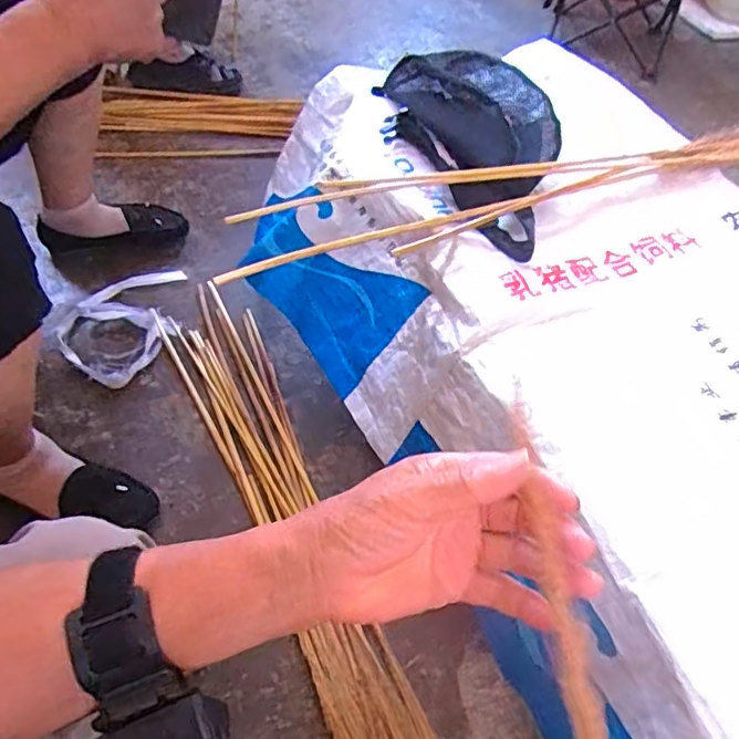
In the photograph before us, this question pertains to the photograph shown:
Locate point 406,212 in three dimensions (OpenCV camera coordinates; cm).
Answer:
(4.4, -18.4, 73.0)

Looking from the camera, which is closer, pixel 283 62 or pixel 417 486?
pixel 417 486

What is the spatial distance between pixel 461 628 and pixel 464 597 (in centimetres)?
45.6

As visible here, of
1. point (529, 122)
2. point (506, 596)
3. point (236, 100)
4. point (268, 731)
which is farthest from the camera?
point (236, 100)

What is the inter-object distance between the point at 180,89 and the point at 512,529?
1336 mm

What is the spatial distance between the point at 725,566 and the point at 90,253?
3.399ft

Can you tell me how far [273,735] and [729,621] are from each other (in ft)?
1.49

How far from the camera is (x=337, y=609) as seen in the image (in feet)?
0.97

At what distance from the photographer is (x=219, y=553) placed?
293 millimetres

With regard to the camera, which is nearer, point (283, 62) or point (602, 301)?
point (602, 301)

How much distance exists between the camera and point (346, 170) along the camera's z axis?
79.1 centimetres

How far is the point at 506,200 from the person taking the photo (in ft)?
2.34

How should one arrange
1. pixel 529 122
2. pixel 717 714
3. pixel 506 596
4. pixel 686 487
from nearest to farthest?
pixel 506 596
pixel 717 714
pixel 686 487
pixel 529 122

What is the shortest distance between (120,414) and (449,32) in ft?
4.20

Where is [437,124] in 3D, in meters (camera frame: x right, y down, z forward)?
(0.086, -0.310, 0.785)

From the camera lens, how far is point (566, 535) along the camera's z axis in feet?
0.96

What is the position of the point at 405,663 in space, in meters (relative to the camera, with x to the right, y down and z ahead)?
(0.041, 0.337, 0.712)

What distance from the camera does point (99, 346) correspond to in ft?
3.10

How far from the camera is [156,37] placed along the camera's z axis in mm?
531

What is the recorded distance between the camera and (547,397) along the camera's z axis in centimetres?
57.7

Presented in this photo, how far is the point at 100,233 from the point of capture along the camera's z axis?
1.06m

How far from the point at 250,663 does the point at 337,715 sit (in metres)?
0.11

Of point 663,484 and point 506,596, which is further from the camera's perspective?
point 663,484
